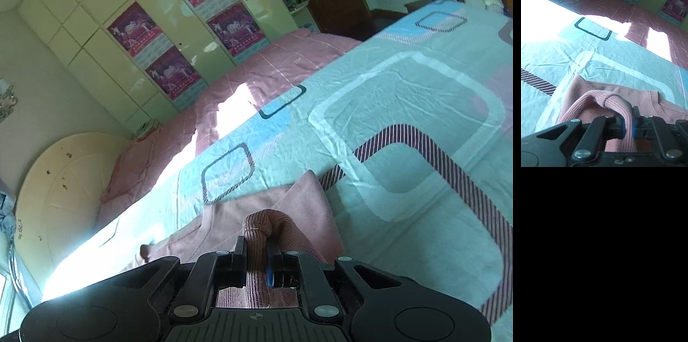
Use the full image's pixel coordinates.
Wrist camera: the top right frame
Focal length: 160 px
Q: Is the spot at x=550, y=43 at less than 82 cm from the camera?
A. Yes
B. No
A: A
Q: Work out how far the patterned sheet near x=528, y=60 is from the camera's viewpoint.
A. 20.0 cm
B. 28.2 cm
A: B
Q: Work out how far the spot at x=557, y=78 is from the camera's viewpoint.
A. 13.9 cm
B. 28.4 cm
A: B
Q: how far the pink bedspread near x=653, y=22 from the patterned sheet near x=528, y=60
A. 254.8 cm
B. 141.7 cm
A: B
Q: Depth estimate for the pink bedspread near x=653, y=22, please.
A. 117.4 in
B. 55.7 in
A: B
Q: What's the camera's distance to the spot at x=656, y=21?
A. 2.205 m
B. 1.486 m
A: B
